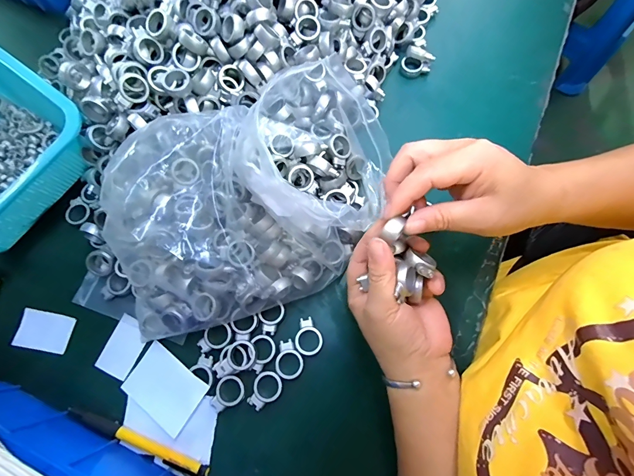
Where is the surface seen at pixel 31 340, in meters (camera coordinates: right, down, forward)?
(-0.279, 0.100, 0.326)

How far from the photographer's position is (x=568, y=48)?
3.540ft

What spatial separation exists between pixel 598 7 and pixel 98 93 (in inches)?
65.38

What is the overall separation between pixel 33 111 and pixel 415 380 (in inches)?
19.61

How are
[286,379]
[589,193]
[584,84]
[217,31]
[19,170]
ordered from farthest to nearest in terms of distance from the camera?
1. [584,84]
2. [19,170]
3. [217,31]
4. [286,379]
5. [589,193]

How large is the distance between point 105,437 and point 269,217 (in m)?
0.243

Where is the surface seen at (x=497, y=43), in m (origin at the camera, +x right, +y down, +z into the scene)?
(0.221, -0.237, 0.407)

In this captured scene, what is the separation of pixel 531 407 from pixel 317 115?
312mm

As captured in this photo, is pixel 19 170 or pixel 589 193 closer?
pixel 589 193

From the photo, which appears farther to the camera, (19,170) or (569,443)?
(19,170)

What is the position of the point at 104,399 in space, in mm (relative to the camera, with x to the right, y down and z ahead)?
(-197, 150, 310)

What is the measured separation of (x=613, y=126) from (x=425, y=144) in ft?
4.074

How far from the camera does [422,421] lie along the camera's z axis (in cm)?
24.3

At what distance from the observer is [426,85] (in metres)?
0.396

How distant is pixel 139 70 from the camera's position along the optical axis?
324mm

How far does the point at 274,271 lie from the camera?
0.326 meters

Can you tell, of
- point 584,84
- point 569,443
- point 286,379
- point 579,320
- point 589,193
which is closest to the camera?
point 569,443

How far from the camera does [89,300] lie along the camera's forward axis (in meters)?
0.337

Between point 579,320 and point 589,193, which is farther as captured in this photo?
point 589,193

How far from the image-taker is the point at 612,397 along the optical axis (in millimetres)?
162

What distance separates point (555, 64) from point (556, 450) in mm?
412

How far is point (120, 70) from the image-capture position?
0.319 meters

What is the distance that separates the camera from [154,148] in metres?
0.326
